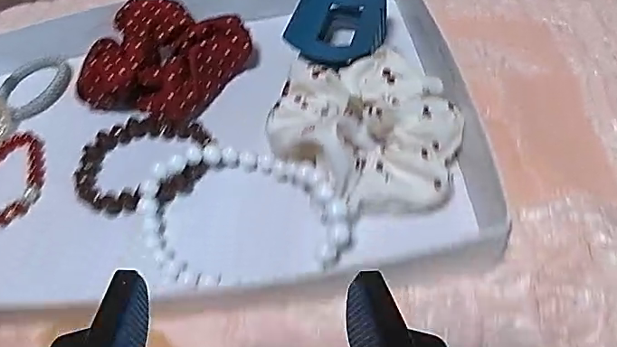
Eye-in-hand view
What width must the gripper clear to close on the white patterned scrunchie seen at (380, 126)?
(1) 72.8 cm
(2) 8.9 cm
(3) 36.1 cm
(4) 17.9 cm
(2) 8.9 cm
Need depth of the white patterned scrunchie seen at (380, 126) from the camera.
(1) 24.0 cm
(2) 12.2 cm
(1) 24.0 cm
